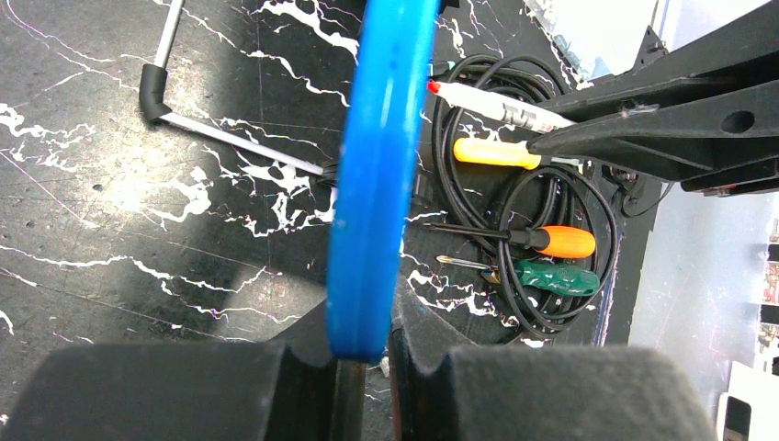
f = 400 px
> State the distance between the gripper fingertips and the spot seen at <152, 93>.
The fingertips are 5.8 inches from the spot seen at <152, 93>.
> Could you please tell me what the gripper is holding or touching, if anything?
The gripper appears to be holding a long, blue object between its dark fingers.
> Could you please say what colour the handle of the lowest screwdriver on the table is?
Green
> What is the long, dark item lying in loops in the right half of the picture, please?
A coiled cable
